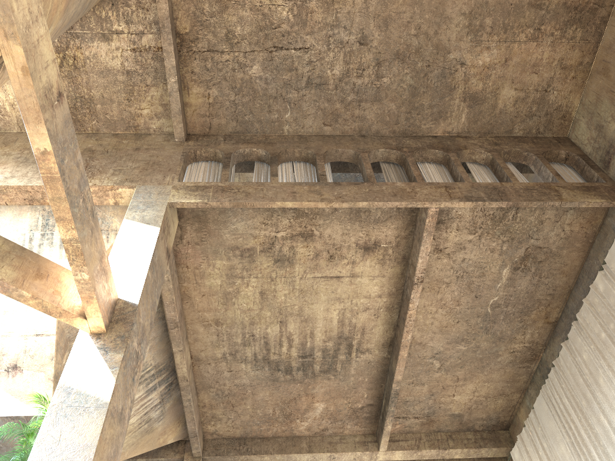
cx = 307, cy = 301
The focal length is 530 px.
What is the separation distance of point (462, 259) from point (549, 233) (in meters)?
1.68

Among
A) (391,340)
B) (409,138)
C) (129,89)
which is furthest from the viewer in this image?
(391,340)

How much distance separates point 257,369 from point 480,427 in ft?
20.8

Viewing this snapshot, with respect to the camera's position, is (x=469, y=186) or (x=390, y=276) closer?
(x=469, y=186)

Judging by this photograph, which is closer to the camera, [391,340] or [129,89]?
[129,89]

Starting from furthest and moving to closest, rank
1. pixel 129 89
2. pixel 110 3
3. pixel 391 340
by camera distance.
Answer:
pixel 391 340 > pixel 129 89 > pixel 110 3

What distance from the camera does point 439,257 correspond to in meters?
10.4

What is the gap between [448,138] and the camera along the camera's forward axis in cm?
1094

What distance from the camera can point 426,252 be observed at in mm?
9608

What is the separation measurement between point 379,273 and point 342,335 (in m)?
1.83

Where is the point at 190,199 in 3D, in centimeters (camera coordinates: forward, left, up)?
(871, 194, 169)

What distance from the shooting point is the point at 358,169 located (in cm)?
1124

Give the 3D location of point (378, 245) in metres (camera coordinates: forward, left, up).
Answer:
(10.11, -1.35, 1.07)

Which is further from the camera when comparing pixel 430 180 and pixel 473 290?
pixel 473 290

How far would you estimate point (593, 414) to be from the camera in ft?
33.3

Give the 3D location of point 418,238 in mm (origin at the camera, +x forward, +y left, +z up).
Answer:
(9682, -2033, 1161)

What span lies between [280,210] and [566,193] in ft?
16.6

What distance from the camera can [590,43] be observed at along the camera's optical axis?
10041mm

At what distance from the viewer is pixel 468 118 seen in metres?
10.9

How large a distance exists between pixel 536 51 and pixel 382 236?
462cm

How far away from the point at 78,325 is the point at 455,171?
7.23 m

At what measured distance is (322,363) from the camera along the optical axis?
39.9 ft

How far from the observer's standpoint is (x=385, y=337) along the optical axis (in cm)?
1171
